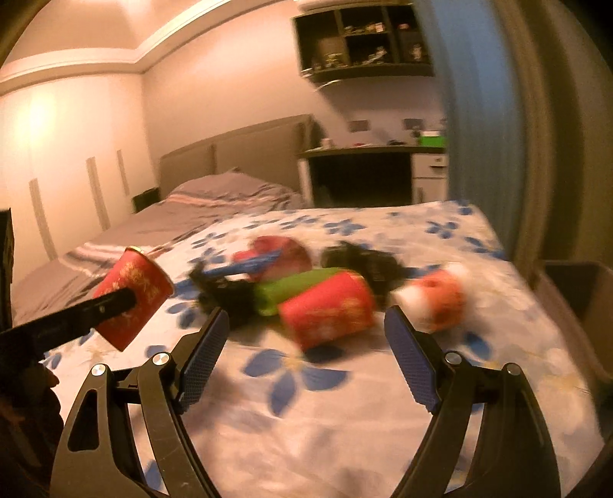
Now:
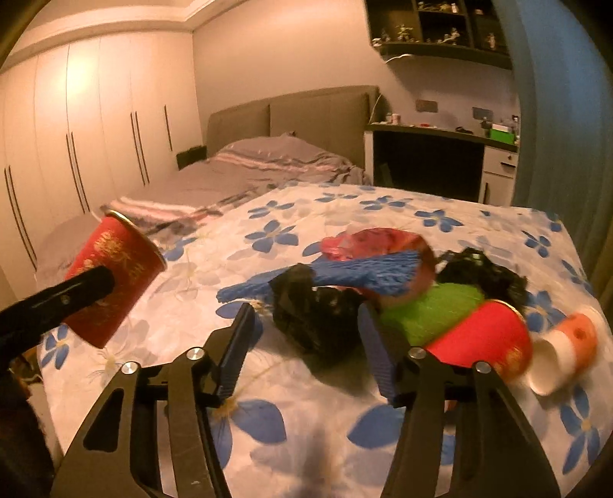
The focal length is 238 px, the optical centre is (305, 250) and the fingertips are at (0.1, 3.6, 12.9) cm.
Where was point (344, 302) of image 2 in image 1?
[232, 285]
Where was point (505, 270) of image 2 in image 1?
[375, 252]
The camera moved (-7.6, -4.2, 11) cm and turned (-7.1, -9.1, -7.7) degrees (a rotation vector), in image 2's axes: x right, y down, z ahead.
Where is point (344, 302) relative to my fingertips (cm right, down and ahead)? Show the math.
Match in image 1: (232, 285)
Lens distortion: too large to triangulate
Depth by eye: about 16.0 cm
Right of the camera = (x - centre x) * depth / focal length = (344 - 305) * 16.0 / 238 = 2.6 cm
Down from the camera = (y - centre y) * depth / focal length = (302 - 250) * 16.0 / 238 = 3.5 cm
From the fingertips = (right, down, depth) - fingertips = (2.6, 3.5, 16.0) - (0.1, 3.6, 12.9) = (2.5, -0.1, 3.1) cm
Between the fingers? no
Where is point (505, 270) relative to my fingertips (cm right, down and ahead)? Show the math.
Match in image 1: (375, 252)
Lens distortion: too large to triangulate
Depth by eye: about 19.6 cm
Right of the camera: about 22.7 cm
Down from the camera: about 2.3 cm
From the fingertips = (right, down, depth) - fingertips = (22.7, 2.3, 19.6) - (0.1, 3.6, 12.9) = (22.6, -1.3, 6.7) cm
Between the fingers? no
